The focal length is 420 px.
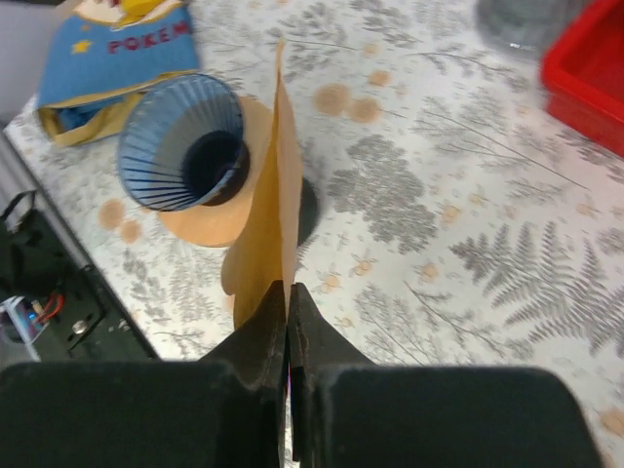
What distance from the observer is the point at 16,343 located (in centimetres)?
51.8

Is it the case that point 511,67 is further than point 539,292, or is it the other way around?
point 511,67

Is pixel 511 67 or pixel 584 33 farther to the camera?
pixel 511 67

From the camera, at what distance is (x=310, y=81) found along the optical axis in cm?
47.7

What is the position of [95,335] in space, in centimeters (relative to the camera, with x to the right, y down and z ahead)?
(-25.8, 12.1, 48.5)

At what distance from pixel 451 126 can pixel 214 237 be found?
26.2 centimetres

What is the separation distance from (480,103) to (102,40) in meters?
0.464

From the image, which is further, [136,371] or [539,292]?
[539,292]

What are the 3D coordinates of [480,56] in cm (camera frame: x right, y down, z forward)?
(16.8, -17.8, 42.9)

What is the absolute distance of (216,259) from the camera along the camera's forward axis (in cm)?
46.2

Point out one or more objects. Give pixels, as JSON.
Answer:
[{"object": "filter", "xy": [269, 219]}]

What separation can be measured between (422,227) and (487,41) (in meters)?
0.201

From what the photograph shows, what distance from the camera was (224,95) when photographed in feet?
0.902

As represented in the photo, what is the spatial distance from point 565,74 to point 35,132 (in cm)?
64.7

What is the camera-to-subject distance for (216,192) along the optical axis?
0.889 ft

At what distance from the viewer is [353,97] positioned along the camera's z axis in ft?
1.504

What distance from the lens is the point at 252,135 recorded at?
310mm

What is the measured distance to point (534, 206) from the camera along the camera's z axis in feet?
1.268
